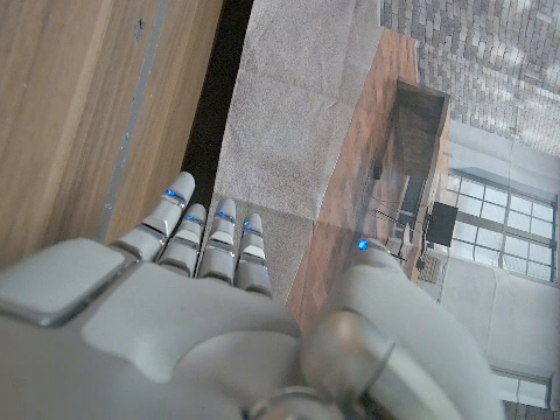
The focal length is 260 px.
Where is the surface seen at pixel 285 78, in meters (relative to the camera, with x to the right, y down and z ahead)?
(0.008, -0.226, 0.489)

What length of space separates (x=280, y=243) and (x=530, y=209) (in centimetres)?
54.6

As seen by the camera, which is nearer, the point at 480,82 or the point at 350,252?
the point at 350,252

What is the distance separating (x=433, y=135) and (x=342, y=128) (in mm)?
195

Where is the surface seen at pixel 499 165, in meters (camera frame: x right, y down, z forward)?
(0.460, -0.086, 0.577)

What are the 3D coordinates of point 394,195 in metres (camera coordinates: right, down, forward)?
(0.222, -0.026, 0.520)

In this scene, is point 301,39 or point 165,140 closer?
point 165,140

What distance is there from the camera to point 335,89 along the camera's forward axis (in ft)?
1.671

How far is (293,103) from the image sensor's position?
489 mm

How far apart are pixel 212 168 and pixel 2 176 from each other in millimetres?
360

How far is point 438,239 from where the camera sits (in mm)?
534

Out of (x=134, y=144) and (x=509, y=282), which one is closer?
(x=134, y=144)

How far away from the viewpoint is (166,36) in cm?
27.0

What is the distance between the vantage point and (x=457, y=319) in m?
0.531

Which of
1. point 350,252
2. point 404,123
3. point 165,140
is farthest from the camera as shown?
point 404,123

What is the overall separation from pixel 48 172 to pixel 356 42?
553 millimetres

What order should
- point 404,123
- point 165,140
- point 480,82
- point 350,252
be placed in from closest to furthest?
1. point 165,140
2. point 350,252
3. point 404,123
4. point 480,82

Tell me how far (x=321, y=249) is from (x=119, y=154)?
1.165 ft

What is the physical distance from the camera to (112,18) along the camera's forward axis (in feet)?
0.567

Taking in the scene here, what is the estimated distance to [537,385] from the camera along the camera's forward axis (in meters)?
0.557

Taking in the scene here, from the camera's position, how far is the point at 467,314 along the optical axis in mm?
536

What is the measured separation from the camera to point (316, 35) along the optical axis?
0.509m

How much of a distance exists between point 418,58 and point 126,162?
1.908 ft
